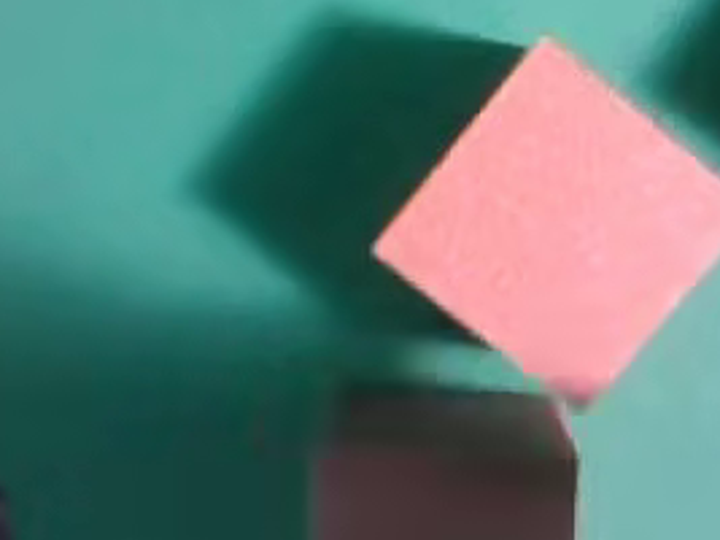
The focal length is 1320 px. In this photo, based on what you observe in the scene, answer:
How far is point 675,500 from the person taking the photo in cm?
18.1

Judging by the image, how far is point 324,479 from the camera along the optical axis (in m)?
0.153

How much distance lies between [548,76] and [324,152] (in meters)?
0.041

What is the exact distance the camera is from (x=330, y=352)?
18.1 centimetres

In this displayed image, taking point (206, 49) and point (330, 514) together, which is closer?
point (330, 514)

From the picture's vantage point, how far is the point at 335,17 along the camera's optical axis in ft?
0.573

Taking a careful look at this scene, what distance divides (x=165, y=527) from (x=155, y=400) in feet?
0.058

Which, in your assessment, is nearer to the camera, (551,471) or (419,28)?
(551,471)

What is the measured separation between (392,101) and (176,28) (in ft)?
0.099

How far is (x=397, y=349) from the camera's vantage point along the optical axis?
0.180 metres

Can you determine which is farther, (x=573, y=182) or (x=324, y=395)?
(x=324, y=395)

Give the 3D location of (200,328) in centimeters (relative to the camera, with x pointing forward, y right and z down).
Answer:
(18.2, -2.1, 0.8)

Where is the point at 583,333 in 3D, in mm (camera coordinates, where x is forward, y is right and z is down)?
(150, 26, 7)

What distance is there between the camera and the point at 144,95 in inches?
7.01

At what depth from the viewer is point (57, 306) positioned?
0.183 meters

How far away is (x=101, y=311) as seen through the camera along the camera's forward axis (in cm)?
18.3

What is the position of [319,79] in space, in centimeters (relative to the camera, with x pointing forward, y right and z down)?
(17.6, -0.5, -2.5)

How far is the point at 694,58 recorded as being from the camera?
0.563 ft

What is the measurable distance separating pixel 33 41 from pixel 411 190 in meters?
0.054

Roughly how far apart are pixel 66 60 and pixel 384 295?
53mm

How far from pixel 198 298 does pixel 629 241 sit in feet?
0.205
